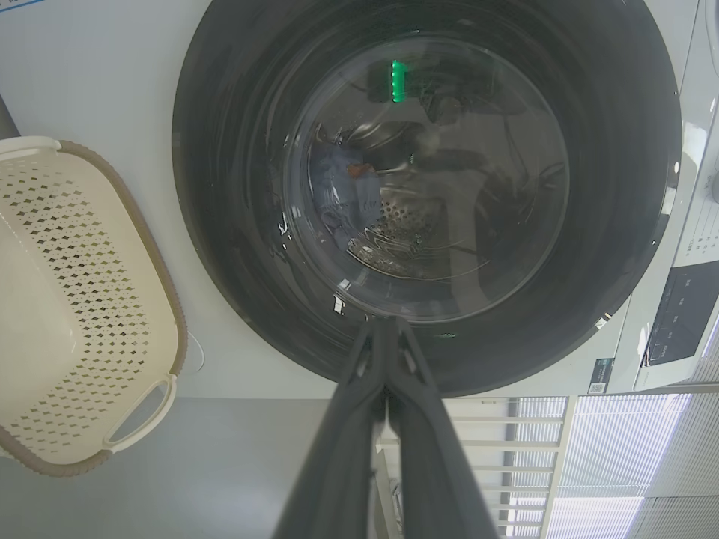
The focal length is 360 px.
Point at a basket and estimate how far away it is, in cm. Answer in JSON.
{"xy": [52, 330], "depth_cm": 42.1}
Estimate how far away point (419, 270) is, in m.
0.44
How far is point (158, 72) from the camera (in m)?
0.33
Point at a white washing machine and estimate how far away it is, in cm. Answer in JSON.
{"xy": [85, 57], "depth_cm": 33.2}
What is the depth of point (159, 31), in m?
0.32
